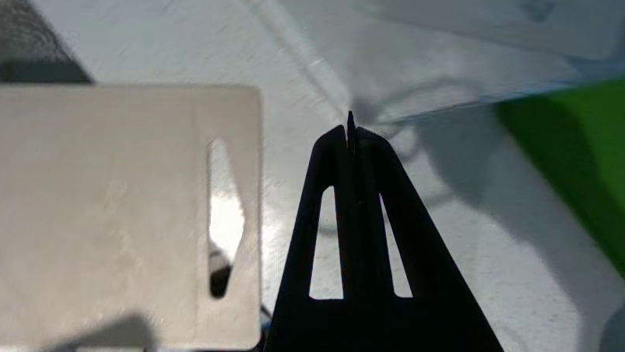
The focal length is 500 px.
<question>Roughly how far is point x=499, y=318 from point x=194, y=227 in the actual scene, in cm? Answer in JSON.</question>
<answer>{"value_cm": 30.3}</answer>
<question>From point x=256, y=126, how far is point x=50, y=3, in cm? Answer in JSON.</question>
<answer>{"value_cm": 22.8}</answer>
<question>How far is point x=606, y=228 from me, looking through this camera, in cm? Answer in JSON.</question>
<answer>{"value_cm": 47.5}</answer>
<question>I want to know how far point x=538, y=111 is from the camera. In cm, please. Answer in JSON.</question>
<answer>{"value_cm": 47.1}</answer>
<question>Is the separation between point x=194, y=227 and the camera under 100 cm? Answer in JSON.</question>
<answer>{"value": true}</answer>
